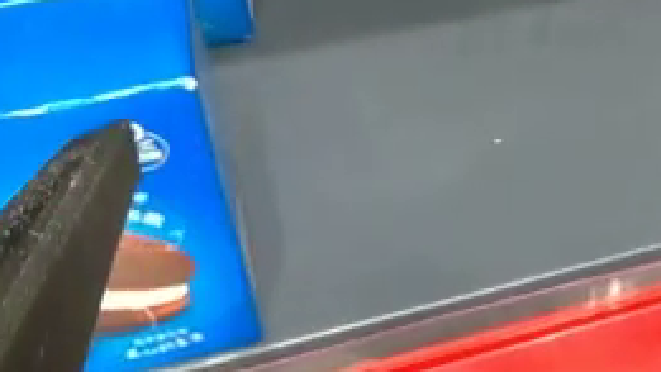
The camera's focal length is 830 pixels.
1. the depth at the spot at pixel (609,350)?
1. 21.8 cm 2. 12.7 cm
1. 21.8 cm
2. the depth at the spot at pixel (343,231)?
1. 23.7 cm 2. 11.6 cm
1. 23.7 cm
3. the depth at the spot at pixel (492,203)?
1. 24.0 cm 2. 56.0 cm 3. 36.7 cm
1. 24.0 cm
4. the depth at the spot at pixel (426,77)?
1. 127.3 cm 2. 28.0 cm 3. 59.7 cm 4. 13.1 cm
2. 28.0 cm
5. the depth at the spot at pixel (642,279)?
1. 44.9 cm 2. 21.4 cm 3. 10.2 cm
2. 21.4 cm
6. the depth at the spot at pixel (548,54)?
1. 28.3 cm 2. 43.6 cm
1. 28.3 cm
